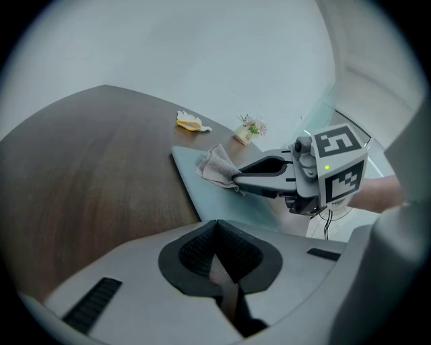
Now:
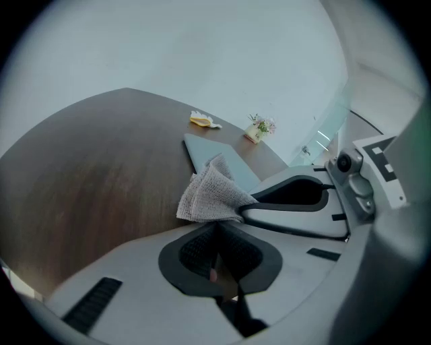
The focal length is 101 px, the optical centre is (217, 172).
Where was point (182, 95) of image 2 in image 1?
[166, 92]
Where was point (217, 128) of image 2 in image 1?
[207, 131]
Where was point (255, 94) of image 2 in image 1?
[245, 93]
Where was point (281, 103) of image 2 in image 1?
[270, 103]
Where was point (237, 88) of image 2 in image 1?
[227, 86]
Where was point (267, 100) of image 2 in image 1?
[257, 100]
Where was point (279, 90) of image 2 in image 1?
[269, 90]
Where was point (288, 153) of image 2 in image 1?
hidden
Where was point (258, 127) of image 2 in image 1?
[248, 128]
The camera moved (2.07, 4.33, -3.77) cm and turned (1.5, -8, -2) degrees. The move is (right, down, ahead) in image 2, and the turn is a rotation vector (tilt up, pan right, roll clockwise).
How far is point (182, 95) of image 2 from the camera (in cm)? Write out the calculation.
In image 1: (166, 92)
Lens distortion: too large to triangulate
Depth by eye ≈ 54.2 cm
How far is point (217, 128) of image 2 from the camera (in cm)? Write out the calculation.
In image 1: (207, 131)
Lens distortion: small
Without the rotation = (207, 131) rotated by (-1.5, 8, 2) degrees = (223, 134)
Shift in x = 223 − 217 = 6 px, too small to triangulate
Depth by eye ≈ 45.8 cm
